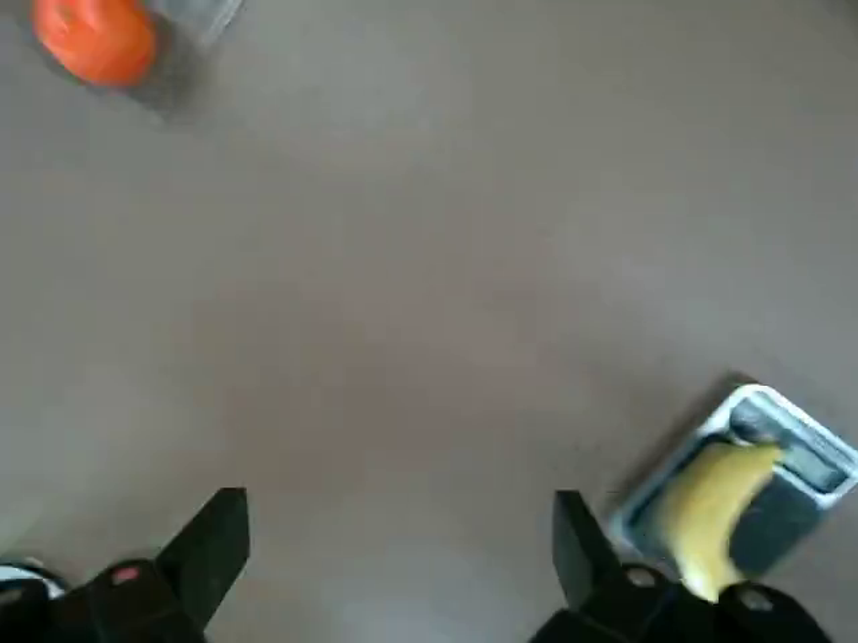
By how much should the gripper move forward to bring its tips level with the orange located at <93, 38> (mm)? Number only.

244

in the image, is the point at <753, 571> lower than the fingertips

yes

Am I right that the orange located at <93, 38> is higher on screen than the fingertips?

yes

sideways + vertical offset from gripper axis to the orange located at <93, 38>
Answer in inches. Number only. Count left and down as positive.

(9.5, -9.1)

